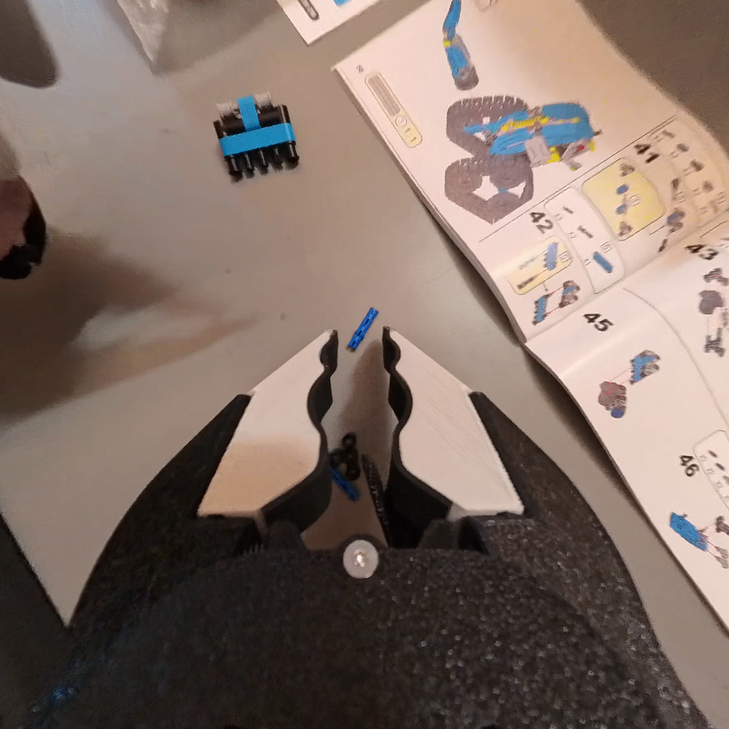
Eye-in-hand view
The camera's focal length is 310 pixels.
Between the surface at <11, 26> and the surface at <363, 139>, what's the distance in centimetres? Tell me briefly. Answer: Approximately 13.7 cm.
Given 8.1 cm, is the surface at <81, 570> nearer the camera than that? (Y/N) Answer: N.
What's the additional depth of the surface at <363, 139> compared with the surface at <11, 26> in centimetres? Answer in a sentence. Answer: The gap is 10.1 cm.
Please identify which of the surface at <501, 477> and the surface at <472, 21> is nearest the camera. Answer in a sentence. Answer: It looks like the surface at <501, 477> is nearer.
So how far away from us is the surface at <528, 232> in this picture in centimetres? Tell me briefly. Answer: Somewhere near 15.4 cm.
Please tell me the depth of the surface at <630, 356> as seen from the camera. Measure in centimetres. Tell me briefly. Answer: 15.0 cm, roughly.
